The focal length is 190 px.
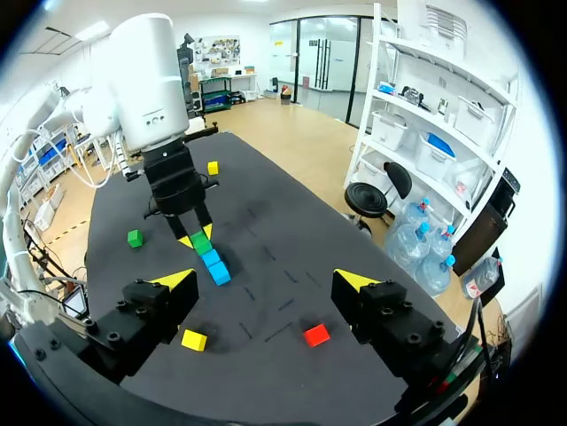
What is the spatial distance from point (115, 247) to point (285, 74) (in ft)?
14.472

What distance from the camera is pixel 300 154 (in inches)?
83.94

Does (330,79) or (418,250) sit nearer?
(418,250)

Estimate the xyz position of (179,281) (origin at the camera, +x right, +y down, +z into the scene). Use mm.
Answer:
(-48, 39, 84)

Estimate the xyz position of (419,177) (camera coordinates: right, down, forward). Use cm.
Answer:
(100.7, -20.4, 97.4)

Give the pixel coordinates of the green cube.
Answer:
(201,239)

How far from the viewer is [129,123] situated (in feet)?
0.518

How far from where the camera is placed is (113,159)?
1.873 metres

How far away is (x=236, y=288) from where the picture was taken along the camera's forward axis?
326mm

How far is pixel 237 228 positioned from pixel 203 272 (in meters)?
0.134

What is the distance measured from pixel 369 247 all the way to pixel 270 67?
4.729 meters

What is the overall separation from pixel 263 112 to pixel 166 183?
11.647 ft

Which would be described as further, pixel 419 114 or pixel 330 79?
pixel 330 79

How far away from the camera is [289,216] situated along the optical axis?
463mm

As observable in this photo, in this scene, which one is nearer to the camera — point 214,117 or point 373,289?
point 373,289

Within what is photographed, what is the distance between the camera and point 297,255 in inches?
15.08

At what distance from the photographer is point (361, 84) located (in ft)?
7.779

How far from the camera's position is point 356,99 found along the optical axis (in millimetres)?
2642
